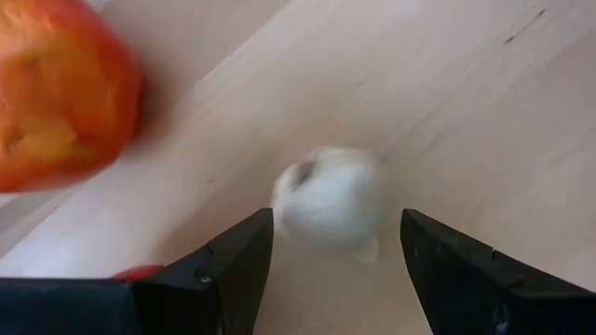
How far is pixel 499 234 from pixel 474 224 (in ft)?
0.050

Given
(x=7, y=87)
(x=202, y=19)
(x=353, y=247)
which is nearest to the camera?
(x=7, y=87)

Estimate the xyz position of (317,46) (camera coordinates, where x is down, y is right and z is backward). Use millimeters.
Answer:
(-55, 7, -133)

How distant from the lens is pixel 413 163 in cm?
14.6

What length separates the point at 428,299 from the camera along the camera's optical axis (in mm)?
87

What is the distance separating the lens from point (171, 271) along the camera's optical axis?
0.211 ft

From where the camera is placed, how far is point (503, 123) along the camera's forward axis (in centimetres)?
14.3

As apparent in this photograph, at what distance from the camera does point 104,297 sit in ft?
0.126

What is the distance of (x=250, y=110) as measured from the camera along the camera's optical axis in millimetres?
139

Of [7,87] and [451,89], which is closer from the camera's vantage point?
[7,87]

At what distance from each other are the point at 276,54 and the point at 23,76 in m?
0.087

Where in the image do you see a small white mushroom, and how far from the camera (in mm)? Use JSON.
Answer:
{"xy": [331, 201], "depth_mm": 143}

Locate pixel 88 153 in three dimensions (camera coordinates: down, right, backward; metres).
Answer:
(-0.006, -0.070, -0.099)

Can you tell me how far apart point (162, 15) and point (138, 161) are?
2.62 inches

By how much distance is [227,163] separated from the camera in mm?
144

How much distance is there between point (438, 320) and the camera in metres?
0.082

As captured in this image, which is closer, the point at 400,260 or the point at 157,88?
the point at 157,88

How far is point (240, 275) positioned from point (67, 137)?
0.224ft
